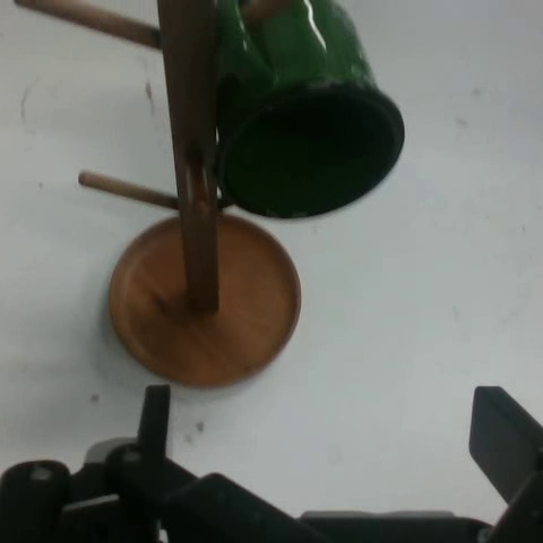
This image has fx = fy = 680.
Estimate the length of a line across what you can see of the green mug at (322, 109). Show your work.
Physical span ≈ 8.1 cm
Endpoints: (217, 109), (397, 109)
Span in the image = 397 − 217 = 180 px
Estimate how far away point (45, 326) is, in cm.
53.2
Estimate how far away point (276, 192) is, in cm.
35.2
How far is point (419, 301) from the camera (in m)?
0.536
